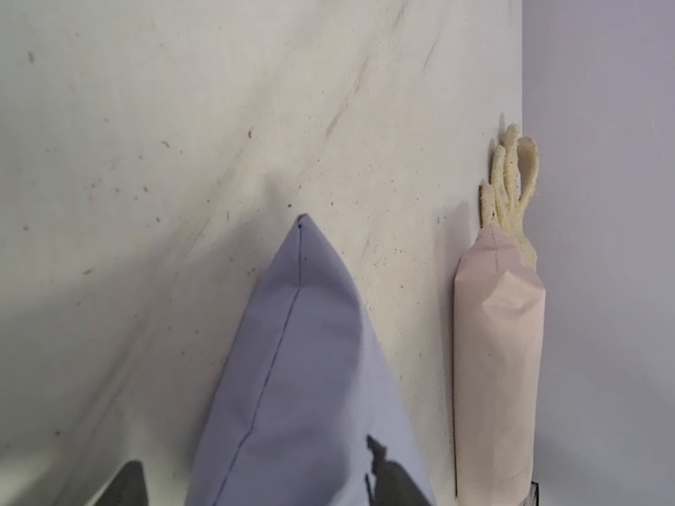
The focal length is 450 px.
- pixel column 366, row 105 observed depth: 7.4 in
- pixel column 268, row 368 observed depth: 4.7 in
- pixel column 594, row 494 observed depth: 25.7 in
- pixel column 632, row 486 observed depth: 24.6 in
- pixel column 662, row 87 observed depth: 18.7 in
- pixel column 44, row 258 observed depth: 3.1 in
